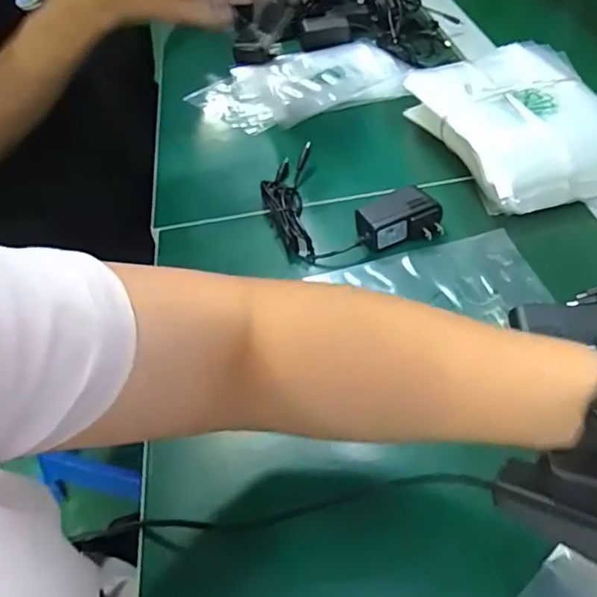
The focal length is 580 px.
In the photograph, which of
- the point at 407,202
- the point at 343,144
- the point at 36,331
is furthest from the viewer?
the point at 343,144

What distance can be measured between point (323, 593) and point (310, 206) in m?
0.327

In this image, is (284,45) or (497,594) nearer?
(497,594)

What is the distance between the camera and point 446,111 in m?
0.548

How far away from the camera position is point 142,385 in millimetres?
292

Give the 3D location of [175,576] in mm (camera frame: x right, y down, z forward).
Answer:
(-67, 152, 368)

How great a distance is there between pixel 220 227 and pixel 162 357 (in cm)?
28.3

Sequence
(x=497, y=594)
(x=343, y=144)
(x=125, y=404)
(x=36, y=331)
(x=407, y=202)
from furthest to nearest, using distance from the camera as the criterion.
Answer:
(x=343, y=144), (x=407, y=202), (x=497, y=594), (x=125, y=404), (x=36, y=331)

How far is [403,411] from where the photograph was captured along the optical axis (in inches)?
11.94

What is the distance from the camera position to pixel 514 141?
0.523m

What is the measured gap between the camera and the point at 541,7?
43.99 inches

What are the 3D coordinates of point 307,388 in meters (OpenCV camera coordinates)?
(0.006, 0.043, 0.308)

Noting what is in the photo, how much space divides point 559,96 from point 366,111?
0.724ft

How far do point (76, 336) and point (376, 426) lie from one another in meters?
0.154

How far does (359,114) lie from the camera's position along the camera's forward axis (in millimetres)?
659

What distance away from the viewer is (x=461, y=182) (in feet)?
1.839

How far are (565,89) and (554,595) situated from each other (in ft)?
1.440

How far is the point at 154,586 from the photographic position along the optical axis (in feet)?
1.194

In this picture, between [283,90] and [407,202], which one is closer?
[407,202]

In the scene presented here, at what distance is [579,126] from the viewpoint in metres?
0.511

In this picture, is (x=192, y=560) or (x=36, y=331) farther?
(x=192, y=560)

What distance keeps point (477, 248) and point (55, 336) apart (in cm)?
36.5

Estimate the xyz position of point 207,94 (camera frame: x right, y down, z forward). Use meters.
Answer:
(-0.111, -0.252, 0.701)
